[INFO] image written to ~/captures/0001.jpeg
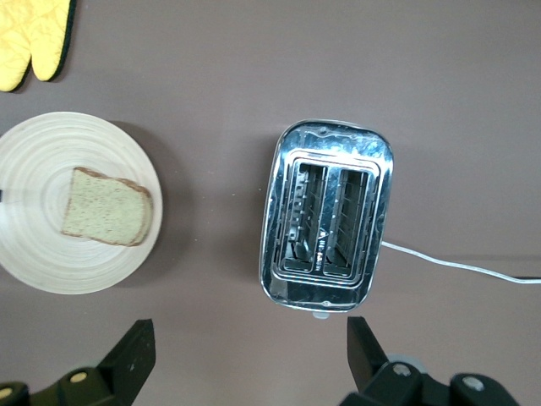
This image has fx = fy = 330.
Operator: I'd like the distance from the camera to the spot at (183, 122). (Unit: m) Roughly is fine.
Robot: 0.58 m
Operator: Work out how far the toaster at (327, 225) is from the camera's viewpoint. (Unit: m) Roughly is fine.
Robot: 0.42 m
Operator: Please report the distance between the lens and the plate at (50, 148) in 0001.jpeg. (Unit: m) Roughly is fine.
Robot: 0.56 m
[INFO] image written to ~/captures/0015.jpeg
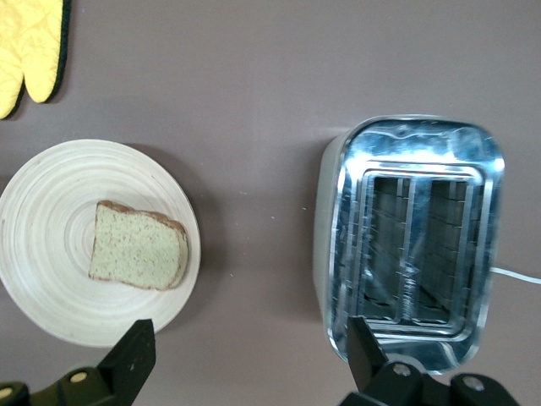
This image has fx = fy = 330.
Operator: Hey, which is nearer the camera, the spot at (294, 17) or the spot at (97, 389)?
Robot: the spot at (97, 389)
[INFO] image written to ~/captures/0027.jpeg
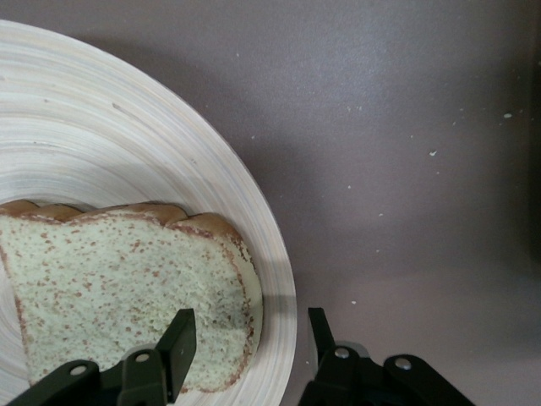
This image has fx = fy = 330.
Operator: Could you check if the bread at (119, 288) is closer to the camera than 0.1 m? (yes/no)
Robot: no
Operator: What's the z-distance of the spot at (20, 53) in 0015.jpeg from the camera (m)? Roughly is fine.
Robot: 0.47 m
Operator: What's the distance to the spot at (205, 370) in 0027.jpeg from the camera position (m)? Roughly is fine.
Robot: 0.18 m
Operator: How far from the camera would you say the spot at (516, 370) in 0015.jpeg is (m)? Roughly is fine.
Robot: 0.50 m
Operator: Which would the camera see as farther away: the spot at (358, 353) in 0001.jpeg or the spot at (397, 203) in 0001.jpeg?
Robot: the spot at (397, 203) in 0001.jpeg
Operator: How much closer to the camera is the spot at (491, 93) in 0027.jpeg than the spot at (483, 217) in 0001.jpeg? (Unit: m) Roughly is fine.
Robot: 0.41 m
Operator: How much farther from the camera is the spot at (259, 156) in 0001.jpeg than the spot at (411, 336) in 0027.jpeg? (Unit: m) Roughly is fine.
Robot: 0.36 m
